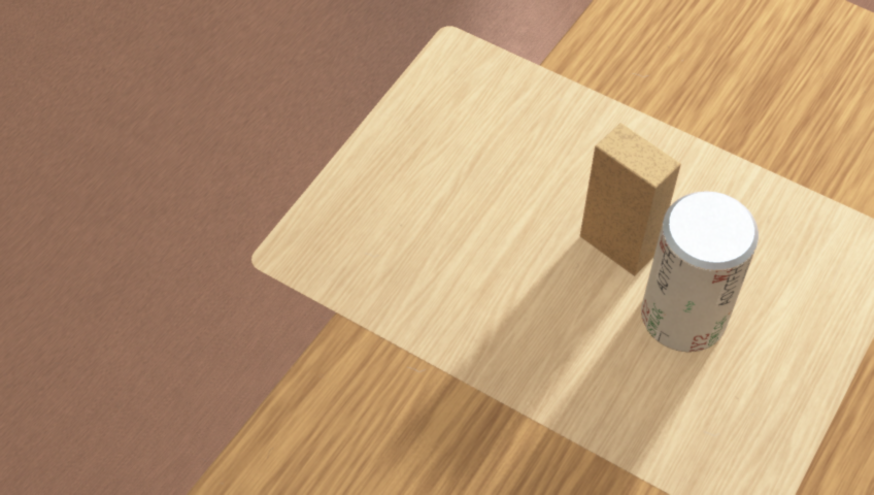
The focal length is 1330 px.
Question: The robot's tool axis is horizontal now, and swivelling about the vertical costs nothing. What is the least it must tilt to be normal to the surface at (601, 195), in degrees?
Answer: around 0°

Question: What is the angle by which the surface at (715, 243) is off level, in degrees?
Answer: around 0°

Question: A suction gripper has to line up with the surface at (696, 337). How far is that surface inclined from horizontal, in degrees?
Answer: around 90°

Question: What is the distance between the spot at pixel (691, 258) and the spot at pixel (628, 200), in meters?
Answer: around 0.09 meters

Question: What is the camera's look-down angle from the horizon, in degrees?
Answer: around 56°

